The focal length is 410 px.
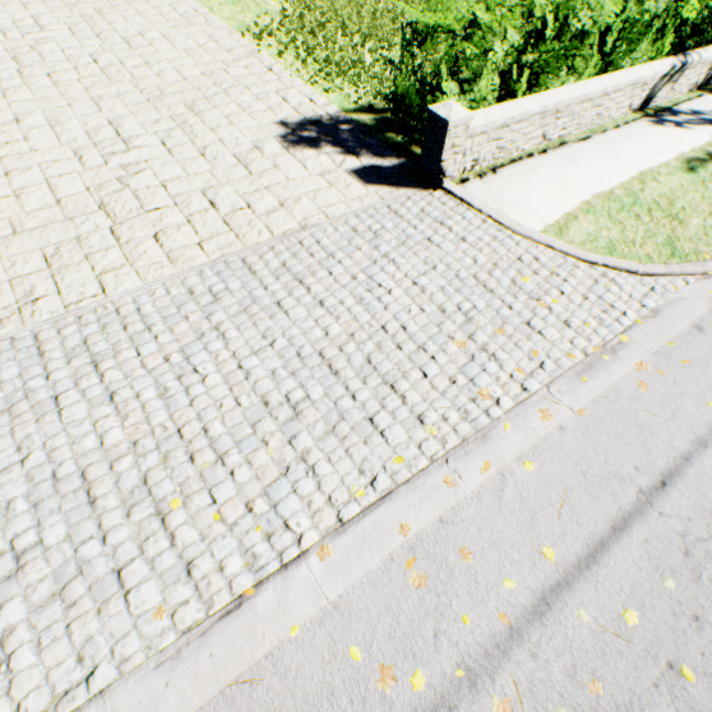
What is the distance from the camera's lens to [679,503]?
3.27 meters

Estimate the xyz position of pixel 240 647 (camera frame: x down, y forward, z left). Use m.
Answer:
(1.87, 2.59, 0.74)

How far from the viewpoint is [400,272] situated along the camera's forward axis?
4769 mm

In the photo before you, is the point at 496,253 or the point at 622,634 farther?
the point at 496,253

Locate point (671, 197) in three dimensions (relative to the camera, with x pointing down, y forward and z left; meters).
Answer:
(-2.39, 6.02, -4.76)

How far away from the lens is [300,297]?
4.46m

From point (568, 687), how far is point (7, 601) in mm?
3662

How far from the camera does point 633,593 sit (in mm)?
2850

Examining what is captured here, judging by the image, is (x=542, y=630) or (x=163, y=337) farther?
(x=163, y=337)

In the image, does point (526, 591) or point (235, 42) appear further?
point (235, 42)

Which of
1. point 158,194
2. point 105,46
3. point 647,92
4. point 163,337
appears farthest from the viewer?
point 105,46

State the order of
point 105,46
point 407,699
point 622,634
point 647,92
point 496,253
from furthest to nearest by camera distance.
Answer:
point 105,46, point 647,92, point 496,253, point 622,634, point 407,699

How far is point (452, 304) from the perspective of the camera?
4496 millimetres

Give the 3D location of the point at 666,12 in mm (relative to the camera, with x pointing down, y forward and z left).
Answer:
(-6040, 7142, -5479)

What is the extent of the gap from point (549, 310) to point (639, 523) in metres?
2.31

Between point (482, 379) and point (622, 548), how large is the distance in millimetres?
1750

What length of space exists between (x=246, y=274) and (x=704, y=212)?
6.54 meters

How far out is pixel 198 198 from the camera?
5505 millimetres

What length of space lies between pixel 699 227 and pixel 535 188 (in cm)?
232

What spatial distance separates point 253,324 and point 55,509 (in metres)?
2.17

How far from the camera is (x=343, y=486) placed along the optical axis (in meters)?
3.24

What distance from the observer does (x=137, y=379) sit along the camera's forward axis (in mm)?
3744

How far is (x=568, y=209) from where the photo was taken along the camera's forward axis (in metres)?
5.65
